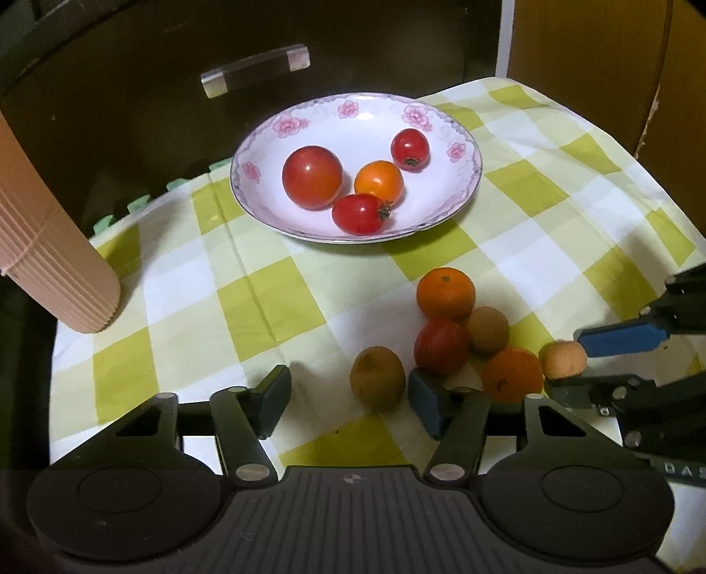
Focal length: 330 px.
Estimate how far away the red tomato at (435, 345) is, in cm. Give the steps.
True size ~ 2.8 cm
Endpoints: (416, 339), (468, 356)
Size in the image = sqrt((468 - 416)**2 + (356 - 339)**2) = 55 px
Depth = focal length * true size / size in the image = 330 * 2.8 / 55 = 16.8 cm
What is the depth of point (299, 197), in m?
0.213
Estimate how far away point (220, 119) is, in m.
0.252
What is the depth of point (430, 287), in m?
0.175
